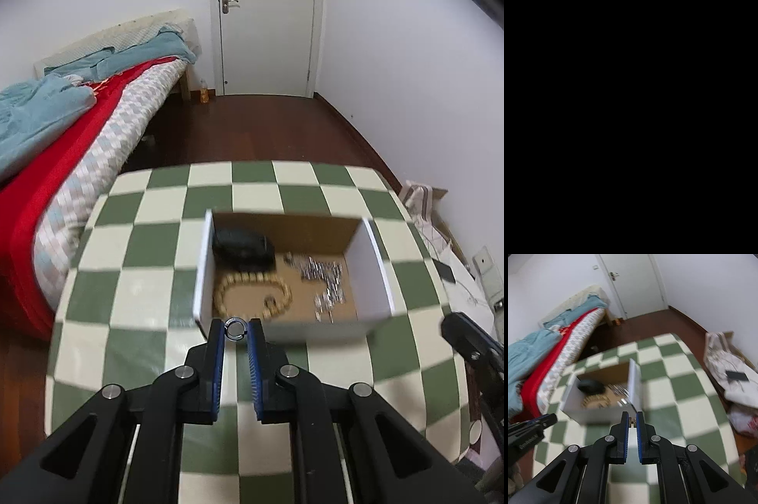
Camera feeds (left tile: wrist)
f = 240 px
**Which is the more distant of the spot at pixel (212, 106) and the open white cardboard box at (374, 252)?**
spot at pixel (212, 106)

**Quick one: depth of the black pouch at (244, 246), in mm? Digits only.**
247

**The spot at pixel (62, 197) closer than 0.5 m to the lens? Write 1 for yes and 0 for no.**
1

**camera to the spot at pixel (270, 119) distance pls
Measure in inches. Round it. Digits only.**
61

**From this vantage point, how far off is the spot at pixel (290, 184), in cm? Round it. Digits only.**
39

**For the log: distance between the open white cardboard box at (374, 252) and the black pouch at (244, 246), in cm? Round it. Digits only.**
14

